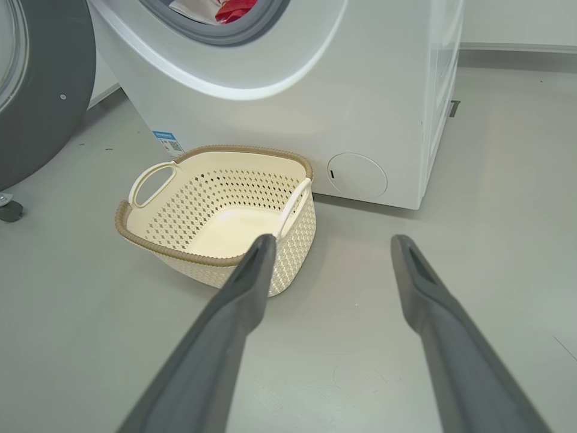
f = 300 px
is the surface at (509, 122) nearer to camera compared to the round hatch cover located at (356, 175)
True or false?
false
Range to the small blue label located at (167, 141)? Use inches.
27.8 in
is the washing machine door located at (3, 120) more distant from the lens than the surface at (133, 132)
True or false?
false
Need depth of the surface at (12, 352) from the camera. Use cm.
57.6 cm
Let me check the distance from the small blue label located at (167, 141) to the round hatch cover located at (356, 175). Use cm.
43.4 cm
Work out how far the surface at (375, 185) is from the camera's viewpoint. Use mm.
525 mm
